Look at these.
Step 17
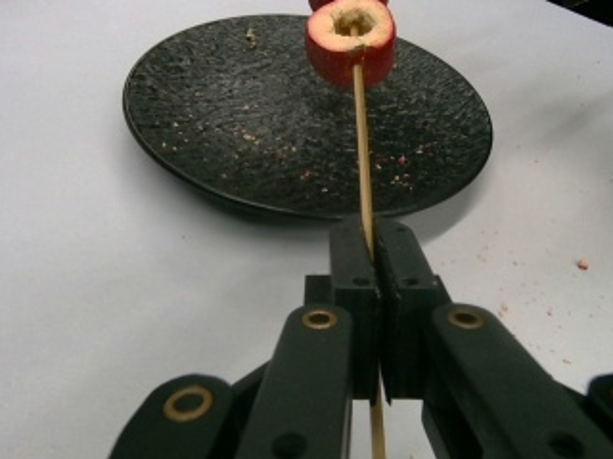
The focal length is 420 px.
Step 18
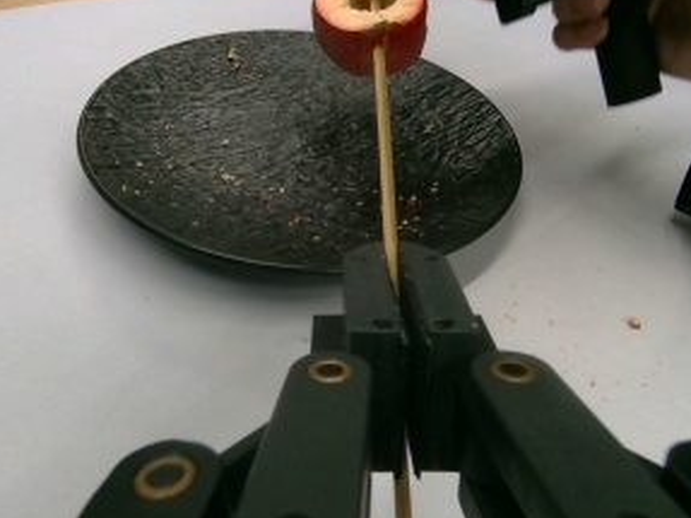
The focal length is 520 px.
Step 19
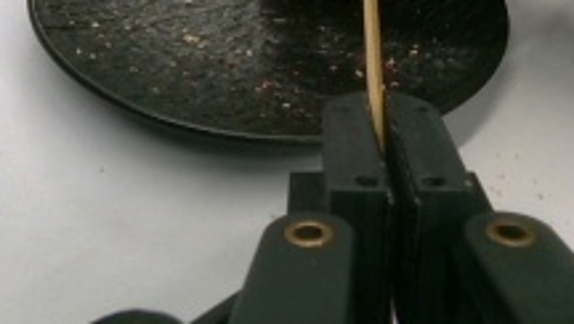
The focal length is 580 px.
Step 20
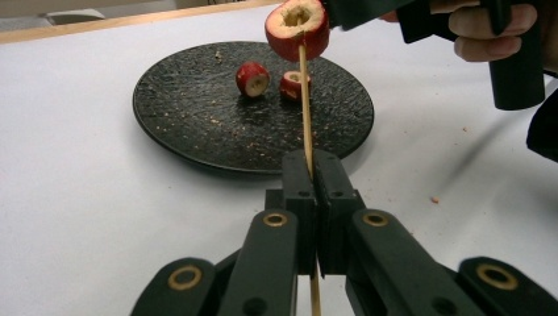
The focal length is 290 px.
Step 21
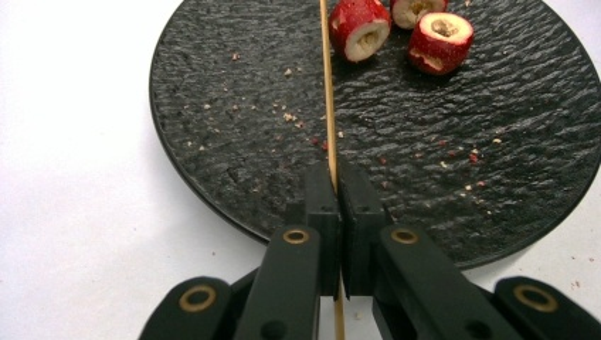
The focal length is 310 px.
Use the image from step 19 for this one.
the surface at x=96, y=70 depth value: 8 in
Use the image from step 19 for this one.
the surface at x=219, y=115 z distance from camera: 8 in
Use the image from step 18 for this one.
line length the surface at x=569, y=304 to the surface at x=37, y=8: 16 in
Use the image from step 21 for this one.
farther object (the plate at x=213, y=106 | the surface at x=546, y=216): the plate at x=213, y=106
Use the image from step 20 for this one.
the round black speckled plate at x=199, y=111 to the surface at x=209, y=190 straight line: 3 in
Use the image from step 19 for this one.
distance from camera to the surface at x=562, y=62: 10 in
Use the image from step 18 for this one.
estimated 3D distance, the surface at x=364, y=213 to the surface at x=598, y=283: 4 in
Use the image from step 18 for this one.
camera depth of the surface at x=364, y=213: 9 in
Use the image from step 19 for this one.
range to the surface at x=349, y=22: 10 in
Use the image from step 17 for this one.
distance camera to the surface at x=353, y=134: 9 in
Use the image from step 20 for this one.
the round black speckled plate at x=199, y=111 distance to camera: 10 in
